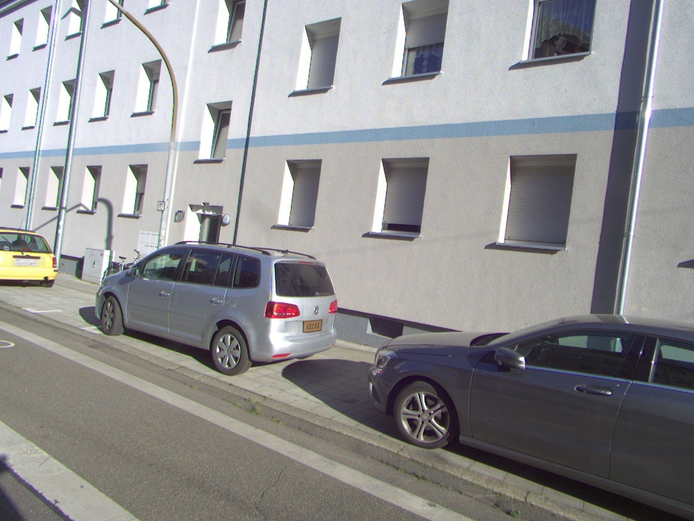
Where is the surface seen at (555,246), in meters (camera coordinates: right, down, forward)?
(3.53, -0.22, 7.16)

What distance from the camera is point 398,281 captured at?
8.20m

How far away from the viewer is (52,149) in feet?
53.4

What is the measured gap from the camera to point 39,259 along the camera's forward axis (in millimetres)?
11110

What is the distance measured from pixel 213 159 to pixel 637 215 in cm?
1019

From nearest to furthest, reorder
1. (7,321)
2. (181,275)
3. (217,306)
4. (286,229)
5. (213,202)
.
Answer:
(217,306), (181,275), (7,321), (286,229), (213,202)

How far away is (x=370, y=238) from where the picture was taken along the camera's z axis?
8633 millimetres

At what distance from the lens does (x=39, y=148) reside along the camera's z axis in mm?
16752

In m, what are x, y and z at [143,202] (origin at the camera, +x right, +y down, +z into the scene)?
(-6.51, -1.77, 13.95)

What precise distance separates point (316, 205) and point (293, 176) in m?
1.25

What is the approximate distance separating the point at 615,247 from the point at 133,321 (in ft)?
24.3

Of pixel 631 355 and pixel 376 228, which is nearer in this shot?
pixel 631 355

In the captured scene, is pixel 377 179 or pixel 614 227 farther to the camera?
pixel 377 179

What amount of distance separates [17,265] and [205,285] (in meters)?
7.42

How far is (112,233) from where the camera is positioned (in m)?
13.7

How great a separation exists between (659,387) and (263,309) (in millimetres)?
4126

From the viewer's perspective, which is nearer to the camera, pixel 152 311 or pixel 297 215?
pixel 152 311

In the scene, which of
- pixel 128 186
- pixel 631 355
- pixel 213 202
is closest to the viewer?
pixel 631 355

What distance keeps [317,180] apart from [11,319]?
20.9 ft

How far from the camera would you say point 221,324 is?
5.88 meters

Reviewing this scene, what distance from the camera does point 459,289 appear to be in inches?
297

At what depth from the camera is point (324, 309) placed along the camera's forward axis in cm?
603

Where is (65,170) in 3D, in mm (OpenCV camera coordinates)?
(-9994, -3074, 15592)
